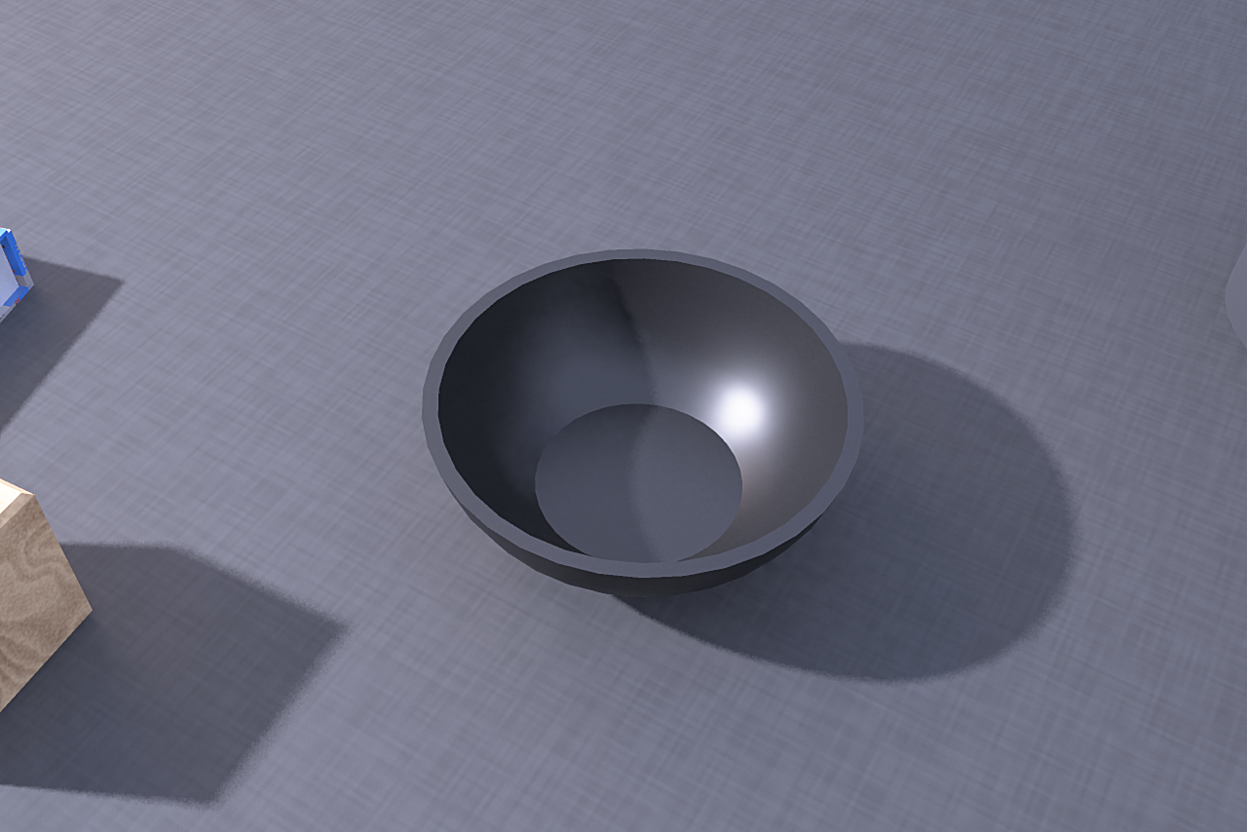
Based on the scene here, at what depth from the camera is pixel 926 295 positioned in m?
0.314

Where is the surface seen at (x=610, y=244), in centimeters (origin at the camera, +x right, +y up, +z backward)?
(-0.3, 4.2, -32.3)

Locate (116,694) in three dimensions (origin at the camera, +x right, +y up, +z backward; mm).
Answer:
(-92, -50, -239)

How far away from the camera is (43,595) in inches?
9.22

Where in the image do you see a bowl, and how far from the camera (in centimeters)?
[642, 420], 28.0 centimeters

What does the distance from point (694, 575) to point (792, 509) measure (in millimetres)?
35

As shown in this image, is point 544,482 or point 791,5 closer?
point 544,482

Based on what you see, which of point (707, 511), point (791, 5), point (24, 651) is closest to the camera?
point (24, 651)

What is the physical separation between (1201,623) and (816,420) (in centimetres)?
8.3

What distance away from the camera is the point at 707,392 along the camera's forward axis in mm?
281

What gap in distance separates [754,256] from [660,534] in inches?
3.56

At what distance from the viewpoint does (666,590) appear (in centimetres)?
23.0

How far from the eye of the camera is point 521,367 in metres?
0.275

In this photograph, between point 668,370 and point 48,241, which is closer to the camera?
point 668,370

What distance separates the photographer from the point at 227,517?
26.6cm

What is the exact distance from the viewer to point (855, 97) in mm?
366

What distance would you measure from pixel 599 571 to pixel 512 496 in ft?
0.144

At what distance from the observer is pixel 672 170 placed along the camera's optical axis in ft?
1.125
